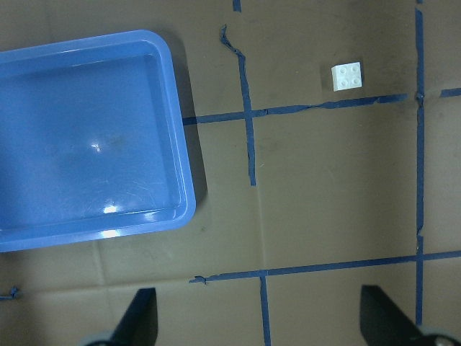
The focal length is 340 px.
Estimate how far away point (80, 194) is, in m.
0.489
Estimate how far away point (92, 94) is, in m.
0.462
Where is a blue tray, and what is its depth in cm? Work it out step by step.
Location: (95, 161)
Opposite edges: (72, 41), (99, 238)
Apparent span = sqrt((99 - 72)**2 + (238 - 41)**2) = 199 px
True span ~ 26.3 cm
Depth = focal length * true span / apparent span = 340 * 26.3 / 199 = 44.9 cm
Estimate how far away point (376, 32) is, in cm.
44.2
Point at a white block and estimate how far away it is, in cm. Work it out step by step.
Location: (346, 75)
Opposite edges: (333, 78), (360, 74)
Apparent span = sqrt((360 - 333)**2 + (78 - 74)**2) = 27 px
True span ~ 3.4 cm
Depth = focal length * true span / apparent span = 340 * 3.4 / 27 = 42.8 cm
